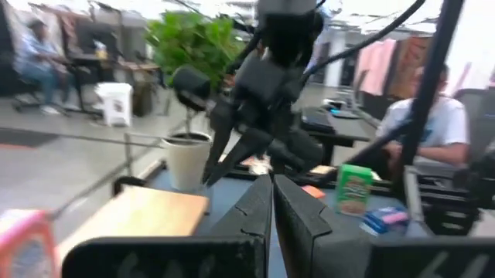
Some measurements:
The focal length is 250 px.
Confirm or deny: the green cereal box @ (354, 181) is wider than 6 centimeters. Return JSON.
Answer:
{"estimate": true}
wondering how long the green cereal box @ (354, 181) is
Report lengths in centimeters. Return JSON.
Answer:
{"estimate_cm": 12.3}
What's the depth of the white pot @ (186, 157) in this frame (centimeters)? Return JSON.
Answer:
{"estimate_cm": 62.8}
